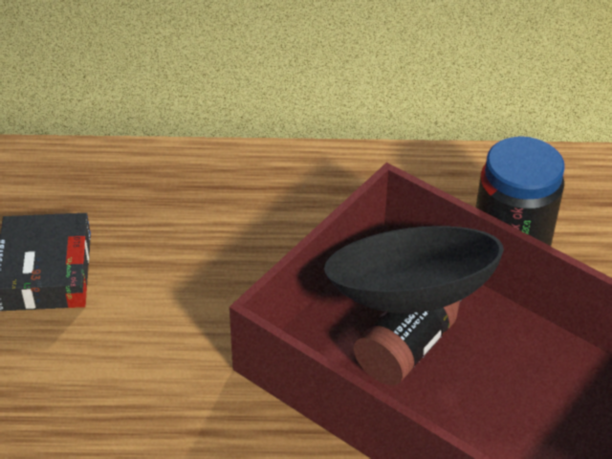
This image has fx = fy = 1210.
[request] What is the distance between the jar at pixel (523, 185) and the spot at pixel (314, 193), measured point to point? Use mm.
[reply] 215 millimetres.
[request] Which is the more distant of the spot at pixel (400, 47) and the spot at pixel (239, 244)?
[reply] The spot at pixel (400, 47).
[request] I want to know how far the jar at pixel (523, 185) is from the camera. Use mm.
[reply] 939 millimetres.
[request] What's the z-distance of the bowl at pixel (415, 268) from the camera? Use mm.
[reply] 956 millimetres.
[request] Is the spot at pixel (297, 389) farther from the camera than the spot at pixel (160, 115), or is it the other way around?
[reply] The spot at pixel (160, 115).
[request] Tell me the distance between the camera and the box at pixel (44, 261). Use mm.
[reply] 982 millimetres.
[request] Length of the straight line joining the box at pixel (44, 261) and the bowl at pixel (415, 268)? Use mm.
[reply] 299 millimetres.
[request] Compute the depth of the bottle at pixel (401, 341) in camera coordinates. Use mm.
[reply] 905 millimetres.
